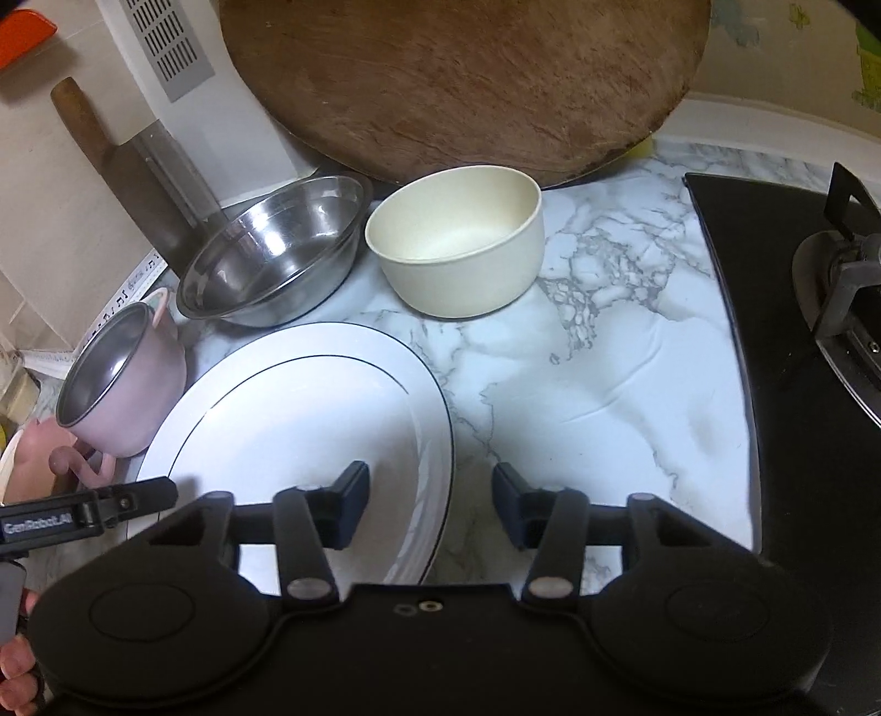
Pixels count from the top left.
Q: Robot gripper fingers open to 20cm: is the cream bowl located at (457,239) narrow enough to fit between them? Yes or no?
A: Yes
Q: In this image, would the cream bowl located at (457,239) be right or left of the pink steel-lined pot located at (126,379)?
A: Right
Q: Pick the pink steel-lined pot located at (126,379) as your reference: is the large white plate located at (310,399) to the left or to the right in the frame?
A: Right
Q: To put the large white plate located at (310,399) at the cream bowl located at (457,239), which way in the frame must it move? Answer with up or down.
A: Up
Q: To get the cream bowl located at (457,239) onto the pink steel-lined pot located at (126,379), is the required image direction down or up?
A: Down
